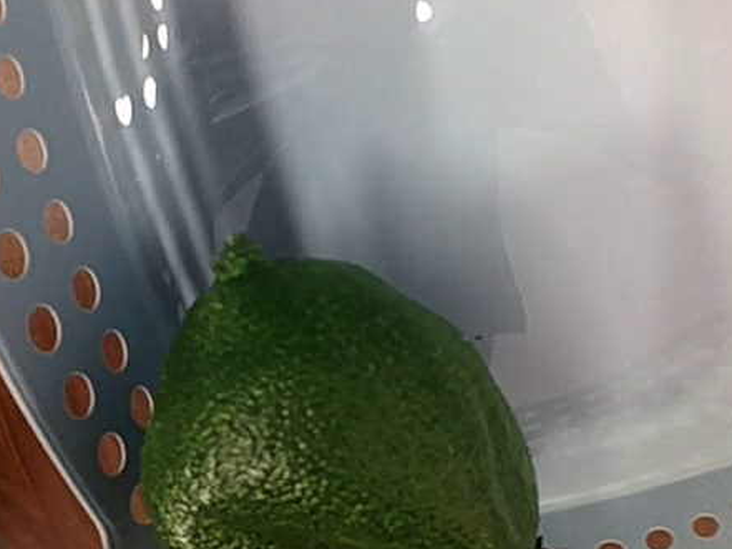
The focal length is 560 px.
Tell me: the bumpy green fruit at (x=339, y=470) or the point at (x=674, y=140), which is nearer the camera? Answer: It looks like the bumpy green fruit at (x=339, y=470) is nearer.
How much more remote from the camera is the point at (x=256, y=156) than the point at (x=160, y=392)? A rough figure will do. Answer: Roughly 33 mm farther from the camera.
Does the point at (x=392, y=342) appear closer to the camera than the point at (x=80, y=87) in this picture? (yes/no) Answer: yes
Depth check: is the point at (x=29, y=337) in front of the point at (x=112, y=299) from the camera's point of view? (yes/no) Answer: yes
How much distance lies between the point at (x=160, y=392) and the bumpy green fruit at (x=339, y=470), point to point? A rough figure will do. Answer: 31 mm
